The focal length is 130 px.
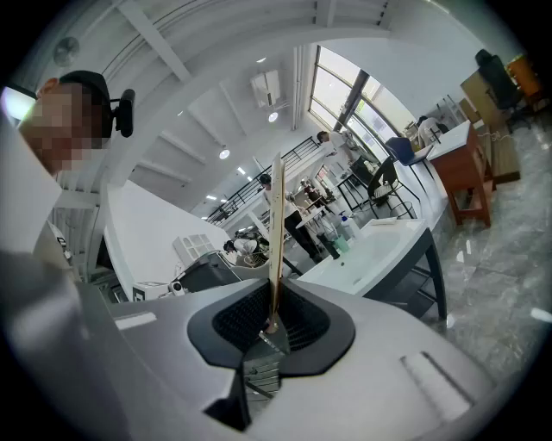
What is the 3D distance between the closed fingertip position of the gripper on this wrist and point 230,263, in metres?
1.644

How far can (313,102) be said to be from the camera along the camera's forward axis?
4.455m

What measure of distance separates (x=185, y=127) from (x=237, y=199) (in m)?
3.793

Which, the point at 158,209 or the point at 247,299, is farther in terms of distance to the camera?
the point at 158,209

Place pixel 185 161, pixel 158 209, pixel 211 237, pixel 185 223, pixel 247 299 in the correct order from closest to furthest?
pixel 247 299 < pixel 158 209 < pixel 185 223 < pixel 211 237 < pixel 185 161

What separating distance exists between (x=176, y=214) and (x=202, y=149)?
328.8 cm

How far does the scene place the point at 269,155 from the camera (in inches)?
236.24

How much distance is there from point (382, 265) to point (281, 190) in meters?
0.501

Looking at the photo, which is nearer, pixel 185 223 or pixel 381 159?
pixel 185 223

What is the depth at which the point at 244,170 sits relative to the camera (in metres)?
5.961

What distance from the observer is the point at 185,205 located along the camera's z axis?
561.3cm

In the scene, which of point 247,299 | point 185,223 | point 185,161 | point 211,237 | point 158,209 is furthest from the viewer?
point 185,161

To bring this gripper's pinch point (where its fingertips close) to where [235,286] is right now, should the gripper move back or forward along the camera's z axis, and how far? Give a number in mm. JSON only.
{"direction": "back", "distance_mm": 22}

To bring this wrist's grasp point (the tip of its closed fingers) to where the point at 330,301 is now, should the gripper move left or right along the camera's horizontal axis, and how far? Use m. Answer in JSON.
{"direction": "right", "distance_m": 0.039}

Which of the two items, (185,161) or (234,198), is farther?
(234,198)

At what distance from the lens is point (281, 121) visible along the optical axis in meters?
5.578

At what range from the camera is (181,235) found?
105.94 inches

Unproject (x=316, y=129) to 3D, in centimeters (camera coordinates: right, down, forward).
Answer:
(189.3, -416.5, 544.3)

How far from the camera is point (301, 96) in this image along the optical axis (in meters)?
4.272

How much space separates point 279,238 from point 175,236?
10.988ft

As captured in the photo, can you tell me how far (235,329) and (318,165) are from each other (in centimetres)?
716.9

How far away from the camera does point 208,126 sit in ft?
13.040

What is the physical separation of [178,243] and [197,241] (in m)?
0.554

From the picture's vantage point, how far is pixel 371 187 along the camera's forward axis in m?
1.212

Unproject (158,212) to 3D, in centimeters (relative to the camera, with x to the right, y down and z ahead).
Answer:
(-278.3, -9.7, 245.5)

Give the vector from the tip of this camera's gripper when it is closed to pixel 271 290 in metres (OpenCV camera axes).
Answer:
(0.003, 0.008, -0.008)

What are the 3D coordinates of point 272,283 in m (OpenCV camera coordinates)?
(-0.004, 0.055, 0.099)
